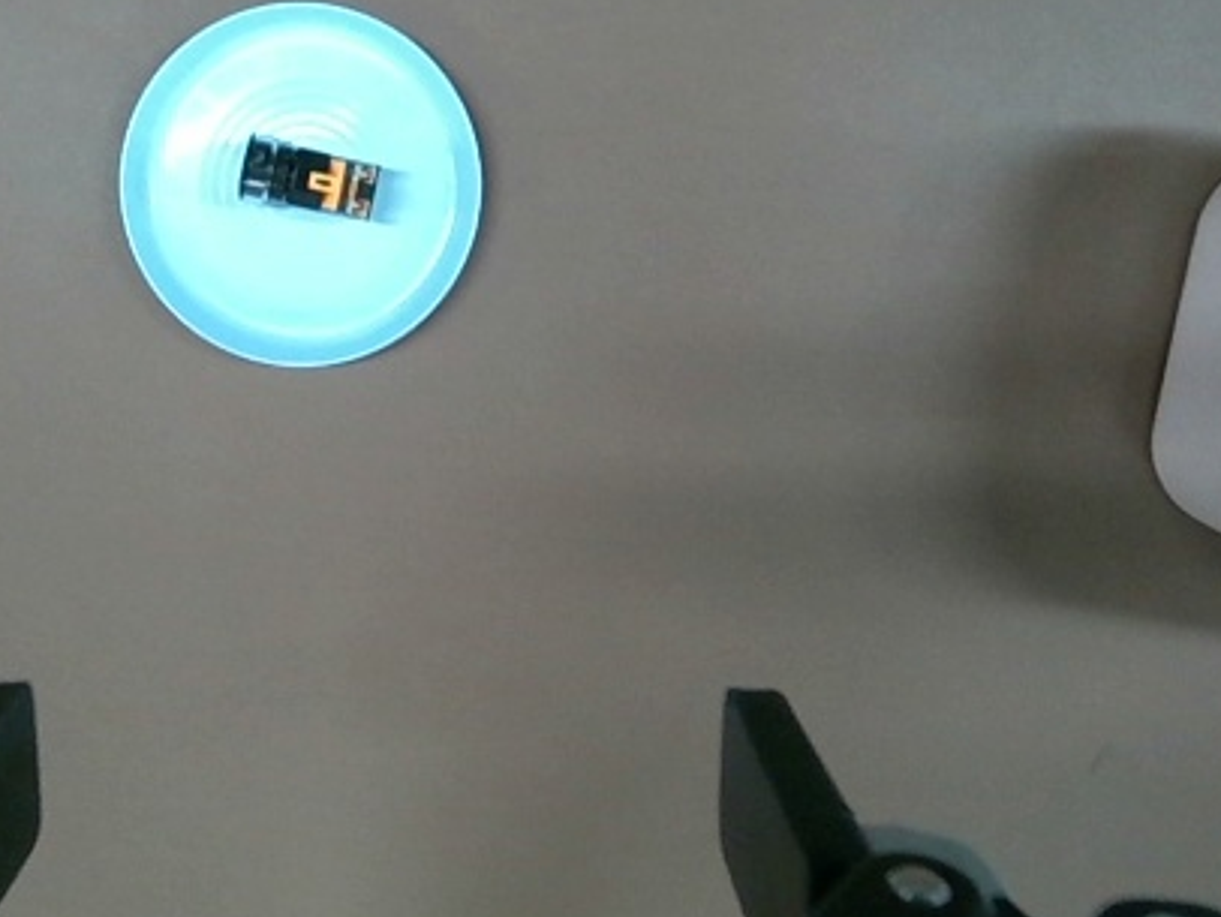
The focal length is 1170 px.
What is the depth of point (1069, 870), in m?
0.638
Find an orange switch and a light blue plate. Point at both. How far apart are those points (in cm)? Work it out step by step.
Orange switch: pixel (320, 181), depth ≈ 57.5 cm
Light blue plate: pixel (202, 257), depth ≈ 61.5 cm
Gap across the image ≈ 7.5 cm
Depth gap = 61.5 - 57.5 = 4.0 cm
Distance = √(gap across the image² + depth gap²) = √(7.5² + 4.0²) = 8.5 cm
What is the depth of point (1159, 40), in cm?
60.0
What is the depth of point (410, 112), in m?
0.603
